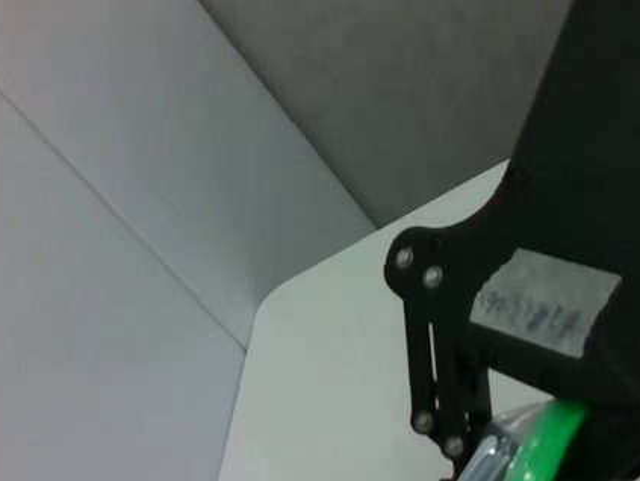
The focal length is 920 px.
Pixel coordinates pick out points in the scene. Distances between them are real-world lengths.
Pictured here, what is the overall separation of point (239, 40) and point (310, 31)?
2.94 inches

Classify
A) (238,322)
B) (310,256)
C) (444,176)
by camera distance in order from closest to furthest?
(238,322) < (310,256) < (444,176)

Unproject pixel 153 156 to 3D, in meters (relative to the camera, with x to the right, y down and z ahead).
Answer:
(-0.134, -0.068, 0.738)

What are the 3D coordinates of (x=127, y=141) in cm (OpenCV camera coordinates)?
(-15.0, -7.7, 71.6)

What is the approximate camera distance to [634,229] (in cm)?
17.8

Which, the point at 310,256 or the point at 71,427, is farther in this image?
the point at 310,256

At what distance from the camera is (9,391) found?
1.630 feet

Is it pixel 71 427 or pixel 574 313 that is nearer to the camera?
pixel 574 313

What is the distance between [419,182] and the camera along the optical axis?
1055 mm

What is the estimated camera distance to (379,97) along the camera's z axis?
0.994 meters

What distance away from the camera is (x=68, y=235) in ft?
1.976

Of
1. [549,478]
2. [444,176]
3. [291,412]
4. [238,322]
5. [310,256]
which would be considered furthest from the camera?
[444,176]

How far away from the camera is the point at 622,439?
179 millimetres

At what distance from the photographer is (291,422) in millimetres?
605

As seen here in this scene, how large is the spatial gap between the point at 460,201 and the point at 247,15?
39.7 centimetres

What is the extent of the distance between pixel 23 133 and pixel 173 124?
195 mm

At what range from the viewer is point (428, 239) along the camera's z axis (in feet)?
0.660

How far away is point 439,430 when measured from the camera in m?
0.200

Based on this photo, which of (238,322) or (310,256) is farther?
(310,256)

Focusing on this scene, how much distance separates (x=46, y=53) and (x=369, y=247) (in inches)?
11.08

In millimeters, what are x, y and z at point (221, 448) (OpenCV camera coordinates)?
(-68, 145, 635)

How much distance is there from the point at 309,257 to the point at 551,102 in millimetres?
713
